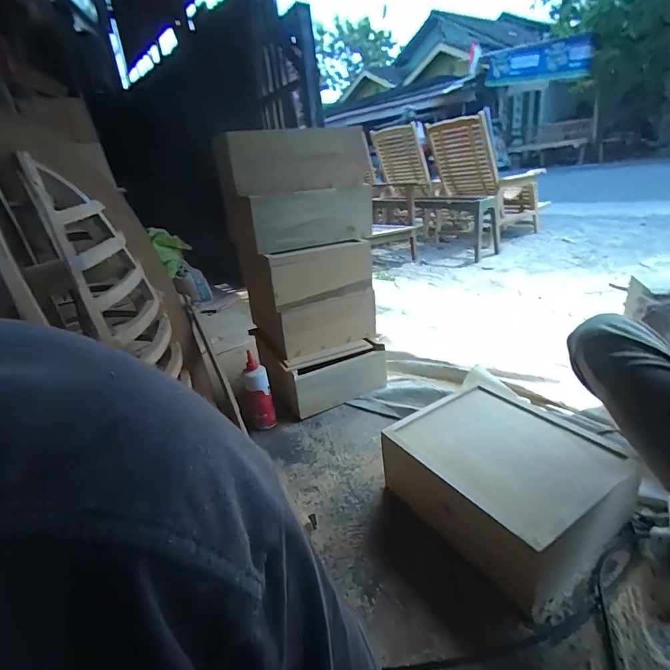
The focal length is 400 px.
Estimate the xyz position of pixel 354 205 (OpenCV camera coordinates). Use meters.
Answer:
(0.054, -0.367, 1.145)

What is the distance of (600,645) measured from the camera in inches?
23.07

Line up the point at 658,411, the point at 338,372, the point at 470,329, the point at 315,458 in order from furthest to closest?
the point at 470,329
the point at 338,372
the point at 315,458
the point at 658,411

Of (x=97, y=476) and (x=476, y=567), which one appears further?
(x=476, y=567)

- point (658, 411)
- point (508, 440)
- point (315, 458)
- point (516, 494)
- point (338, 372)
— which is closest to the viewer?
point (658, 411)

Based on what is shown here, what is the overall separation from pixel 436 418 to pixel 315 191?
0.672 metres

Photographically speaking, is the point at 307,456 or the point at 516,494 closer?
the point at 516,494

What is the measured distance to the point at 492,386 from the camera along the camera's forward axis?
38.86 inches

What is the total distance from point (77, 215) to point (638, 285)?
1146 mm

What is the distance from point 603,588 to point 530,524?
0.576ft

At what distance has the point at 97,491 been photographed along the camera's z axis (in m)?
0.109

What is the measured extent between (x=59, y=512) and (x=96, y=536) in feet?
0.037

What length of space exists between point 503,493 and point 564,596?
174 millimetres

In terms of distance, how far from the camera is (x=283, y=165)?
101.1 centimetres

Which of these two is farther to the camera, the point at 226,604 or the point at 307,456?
the point at 307,456

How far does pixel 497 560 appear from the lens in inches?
27.30

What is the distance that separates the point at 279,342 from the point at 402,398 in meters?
0.622

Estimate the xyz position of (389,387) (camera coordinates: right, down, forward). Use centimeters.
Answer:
(17.0, 16.4, 125.9)

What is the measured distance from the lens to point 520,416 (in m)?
0.869

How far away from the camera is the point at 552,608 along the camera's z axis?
2.071 feet

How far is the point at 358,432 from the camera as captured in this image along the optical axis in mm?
1093

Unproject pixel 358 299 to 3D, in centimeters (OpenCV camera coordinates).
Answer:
(6.7, -10.4, 117.3)

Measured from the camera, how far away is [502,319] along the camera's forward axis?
2.090 meters
